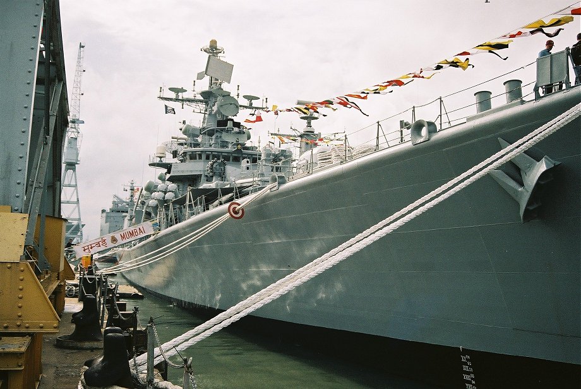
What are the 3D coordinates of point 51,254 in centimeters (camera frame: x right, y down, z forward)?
(-374, 94, 729)

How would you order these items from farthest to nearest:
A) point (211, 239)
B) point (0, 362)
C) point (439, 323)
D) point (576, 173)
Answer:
point (211, 239), point (439, 323), point (576, 173), point (0, 362)

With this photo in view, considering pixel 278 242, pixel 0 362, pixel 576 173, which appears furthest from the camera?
pixel 278 242

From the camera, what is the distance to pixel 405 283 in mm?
7086

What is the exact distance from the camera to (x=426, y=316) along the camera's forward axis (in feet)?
22.3

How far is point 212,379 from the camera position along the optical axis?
754 cm

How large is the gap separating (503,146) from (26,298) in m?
5.39

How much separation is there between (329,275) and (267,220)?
1.98 metres

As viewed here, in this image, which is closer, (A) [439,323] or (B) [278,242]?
(A) [439,323]

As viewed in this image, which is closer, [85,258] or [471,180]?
[471,180]

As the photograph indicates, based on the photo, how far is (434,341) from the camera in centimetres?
669

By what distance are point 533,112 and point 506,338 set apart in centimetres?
284

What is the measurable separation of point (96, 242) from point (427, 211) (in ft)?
33.5

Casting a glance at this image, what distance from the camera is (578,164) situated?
5355 mm

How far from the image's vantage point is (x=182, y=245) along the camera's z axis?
10016 mm

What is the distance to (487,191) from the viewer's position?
19.6ft

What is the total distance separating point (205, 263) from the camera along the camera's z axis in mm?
12438

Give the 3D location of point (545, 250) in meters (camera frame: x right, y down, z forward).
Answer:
(3.06, 0.67, 5.59)

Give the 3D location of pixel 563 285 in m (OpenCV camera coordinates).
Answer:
(3.21, 1.07, 5.47)

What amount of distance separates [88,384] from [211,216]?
9.02 m

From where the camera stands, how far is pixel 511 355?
585 cm

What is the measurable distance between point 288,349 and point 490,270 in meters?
4.68

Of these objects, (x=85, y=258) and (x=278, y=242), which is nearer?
(x=278, y=242)
